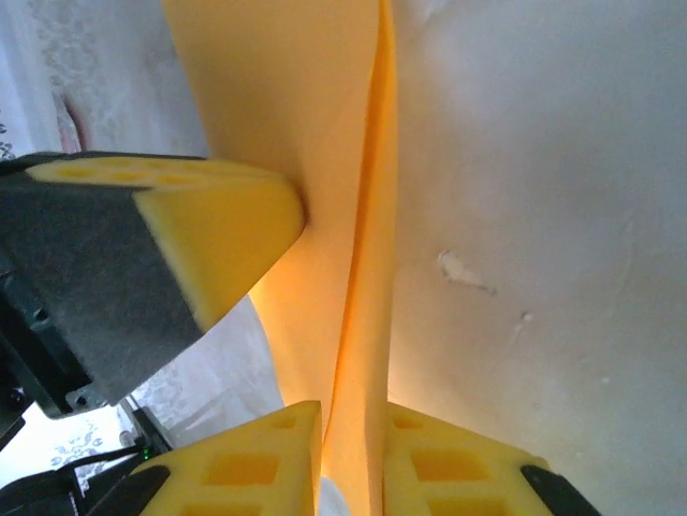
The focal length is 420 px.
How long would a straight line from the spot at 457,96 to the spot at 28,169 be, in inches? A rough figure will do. Close to 4 inches.
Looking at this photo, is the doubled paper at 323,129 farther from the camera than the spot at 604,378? yes
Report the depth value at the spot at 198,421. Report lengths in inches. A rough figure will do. I'd estimate 11 inches.
